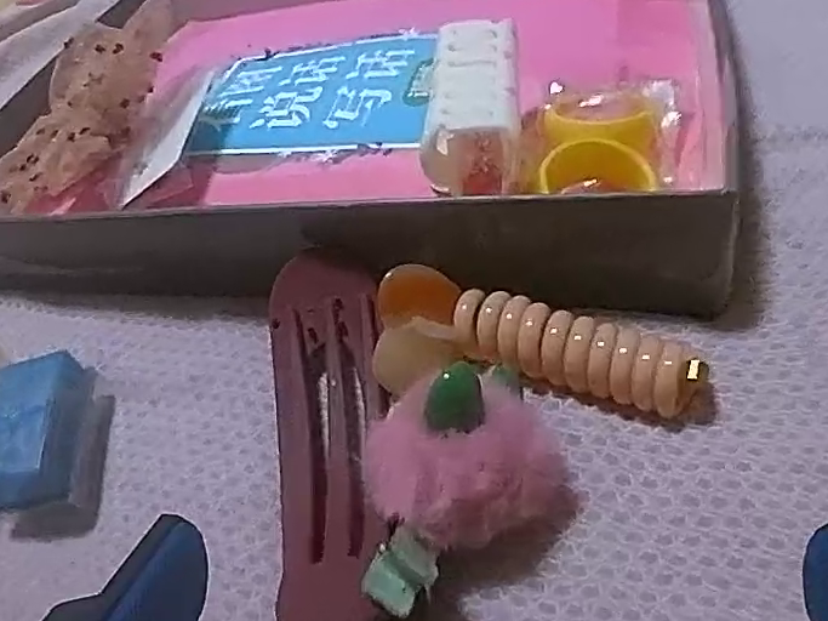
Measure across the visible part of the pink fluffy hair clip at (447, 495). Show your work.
True size: about 3.2 cm
Opposite edges: (389, 412), (482, 545)
Apparent size = sqrt((482 - 389)^2 + (545 - 412)^2) = 162 px
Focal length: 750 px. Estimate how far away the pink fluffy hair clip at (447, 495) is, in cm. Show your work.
Distance from the camera = focal length * true size / apparent size = 750 * 3.2 / 162 = 14.8 cm
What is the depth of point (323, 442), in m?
0.18
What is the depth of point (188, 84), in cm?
28.8
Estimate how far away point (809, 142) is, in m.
0.23
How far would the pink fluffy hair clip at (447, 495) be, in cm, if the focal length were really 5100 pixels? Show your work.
Distance from the camera = focal length * true size / apparent size = 5100 * 3.2 / 162 = 100.7 cm
